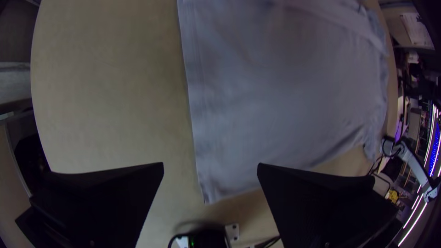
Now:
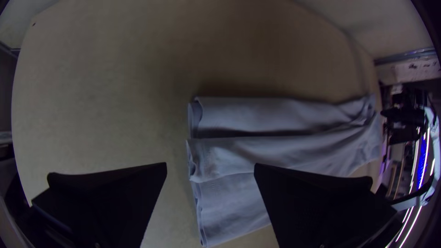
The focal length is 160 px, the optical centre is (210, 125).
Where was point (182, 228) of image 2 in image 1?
[166, 41]
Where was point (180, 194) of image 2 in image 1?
[167, 9]
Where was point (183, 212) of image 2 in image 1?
[168, 24]
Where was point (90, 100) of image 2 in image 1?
out of view
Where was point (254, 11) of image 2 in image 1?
out of view
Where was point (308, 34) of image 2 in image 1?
out of view
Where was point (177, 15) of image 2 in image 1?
out of view
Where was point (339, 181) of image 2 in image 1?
on the gripper
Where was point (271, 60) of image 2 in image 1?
out of view
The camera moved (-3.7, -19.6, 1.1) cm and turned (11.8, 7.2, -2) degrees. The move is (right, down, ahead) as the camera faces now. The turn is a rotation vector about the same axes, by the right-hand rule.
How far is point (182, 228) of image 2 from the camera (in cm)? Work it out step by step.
In image 1: (166, 41)
Lens distortion: too large to triangulate
Depth by eye ≈ 16.7 cm
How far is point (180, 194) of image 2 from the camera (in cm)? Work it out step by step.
In image 1: (167, 9)
Lens distortion: too large to triangulate
Depth by eye ≈ 16.7 cm
